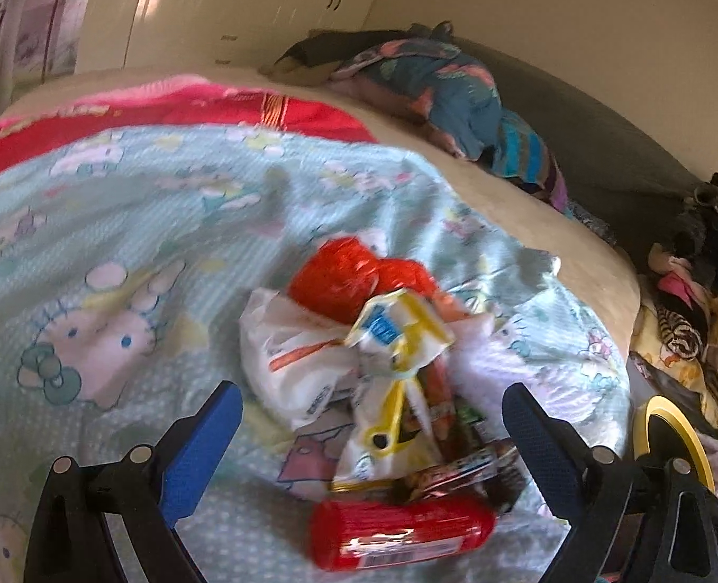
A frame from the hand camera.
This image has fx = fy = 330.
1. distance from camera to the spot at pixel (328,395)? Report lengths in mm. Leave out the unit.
169
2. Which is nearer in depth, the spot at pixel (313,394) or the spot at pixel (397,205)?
spot at pixel (313,394)
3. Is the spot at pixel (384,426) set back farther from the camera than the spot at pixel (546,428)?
Yes
